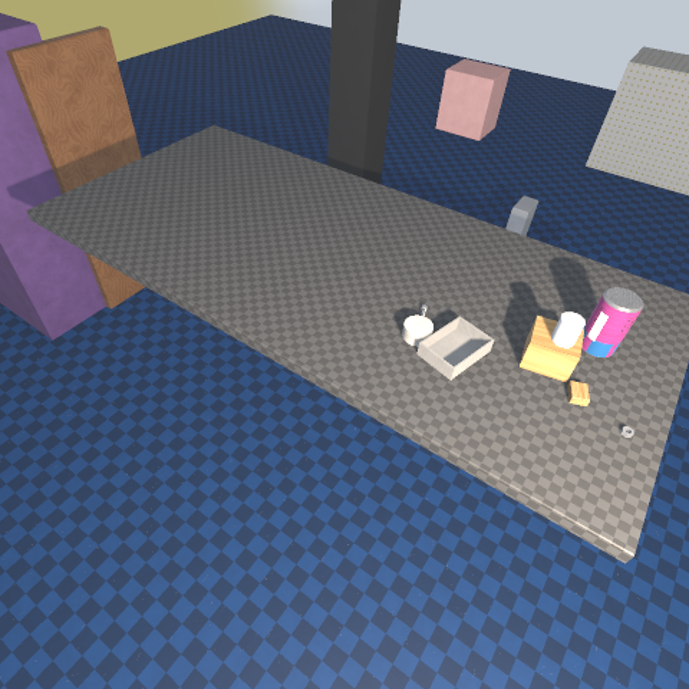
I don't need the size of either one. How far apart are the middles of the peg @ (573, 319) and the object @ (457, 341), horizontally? Around 17.6 cm
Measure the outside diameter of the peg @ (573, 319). Around 4.0 cm
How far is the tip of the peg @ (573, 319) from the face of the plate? Around 4.8 cm
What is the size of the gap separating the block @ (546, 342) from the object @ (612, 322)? Around 2.3 cm
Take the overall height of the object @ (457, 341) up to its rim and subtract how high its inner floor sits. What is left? Around 2.8 cm
